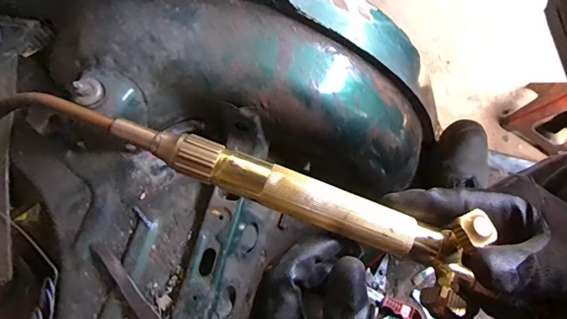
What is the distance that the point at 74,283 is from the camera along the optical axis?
24.39 inches

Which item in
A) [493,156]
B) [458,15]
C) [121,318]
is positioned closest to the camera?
[121,318]

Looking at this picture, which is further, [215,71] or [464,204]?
[215,71]

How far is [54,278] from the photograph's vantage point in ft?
2.060

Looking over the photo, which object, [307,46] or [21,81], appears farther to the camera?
[21,81]

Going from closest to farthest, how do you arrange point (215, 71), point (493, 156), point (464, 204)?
point (464, 204), point (215, 71), point (493, 156)

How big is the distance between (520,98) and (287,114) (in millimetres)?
1117

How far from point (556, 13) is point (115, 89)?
3.086ft

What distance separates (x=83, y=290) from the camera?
24.22 inches

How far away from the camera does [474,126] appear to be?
2.363 feet

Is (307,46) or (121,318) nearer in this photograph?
(307,46)

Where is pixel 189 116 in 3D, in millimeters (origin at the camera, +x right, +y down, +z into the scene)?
(-131, -64, 601)

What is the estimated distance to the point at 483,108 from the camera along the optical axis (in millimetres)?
1334

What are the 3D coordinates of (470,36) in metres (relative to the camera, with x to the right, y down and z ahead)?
(0.742, -0.485, 1.457)

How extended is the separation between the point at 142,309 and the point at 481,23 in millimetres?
1525

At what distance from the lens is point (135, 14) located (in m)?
0.547

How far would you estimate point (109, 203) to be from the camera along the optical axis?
0.651 meters

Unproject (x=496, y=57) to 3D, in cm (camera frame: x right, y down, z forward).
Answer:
(82.9, -39.6, 141.8)

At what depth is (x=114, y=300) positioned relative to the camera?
610 mm

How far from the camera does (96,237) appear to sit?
2.075 ft

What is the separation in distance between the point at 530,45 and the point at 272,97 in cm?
134.6

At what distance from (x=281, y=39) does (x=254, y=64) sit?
5.3cm

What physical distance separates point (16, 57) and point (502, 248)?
789 millimetres
